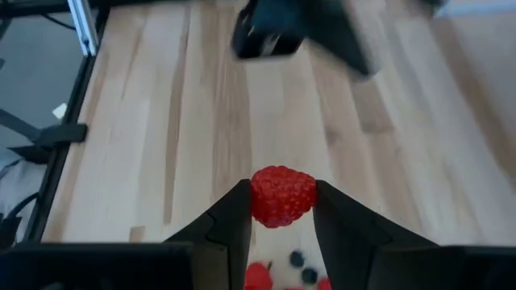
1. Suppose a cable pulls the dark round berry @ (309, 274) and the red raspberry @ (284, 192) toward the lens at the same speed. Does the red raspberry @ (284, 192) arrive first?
yes
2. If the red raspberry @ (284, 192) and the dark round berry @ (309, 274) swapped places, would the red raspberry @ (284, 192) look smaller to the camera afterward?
yes
